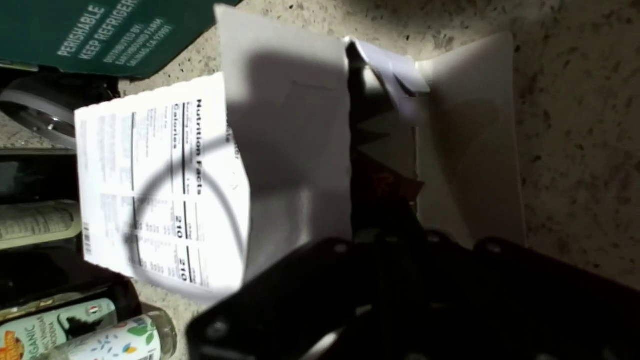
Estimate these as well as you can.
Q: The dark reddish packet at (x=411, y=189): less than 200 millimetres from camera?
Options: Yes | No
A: Yes
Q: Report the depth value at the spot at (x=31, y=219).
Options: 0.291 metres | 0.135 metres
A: 0.291 metres
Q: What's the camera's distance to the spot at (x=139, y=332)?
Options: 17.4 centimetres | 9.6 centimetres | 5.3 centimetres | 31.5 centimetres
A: 31.5 centimetres
